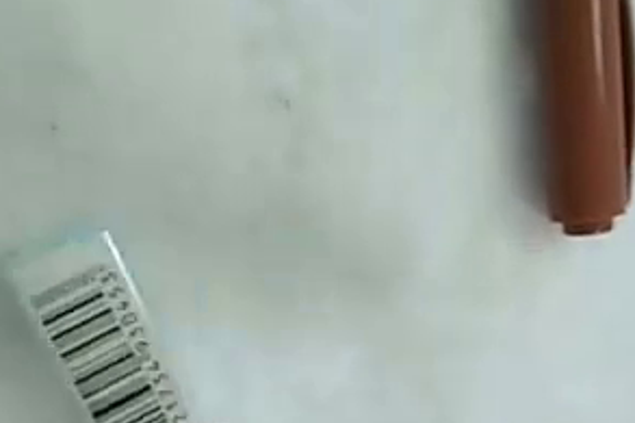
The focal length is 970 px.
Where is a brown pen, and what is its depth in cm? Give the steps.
Pixel: (581, 87)
Endpoints: (532, 33), (634, 25)
Size in pixels = √((634 - 532)² + (33 - 25)²) = 102 px
True size ≈ 1.8 cm
Depth = focal length × true size / size in pixels = 970 × 1.8 / 102 = 17.1 cm
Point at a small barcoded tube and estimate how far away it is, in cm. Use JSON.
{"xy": [107, 372], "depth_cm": 15.7}
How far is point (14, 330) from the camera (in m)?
0.155
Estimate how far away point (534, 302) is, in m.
0.175
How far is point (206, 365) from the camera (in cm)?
16.3
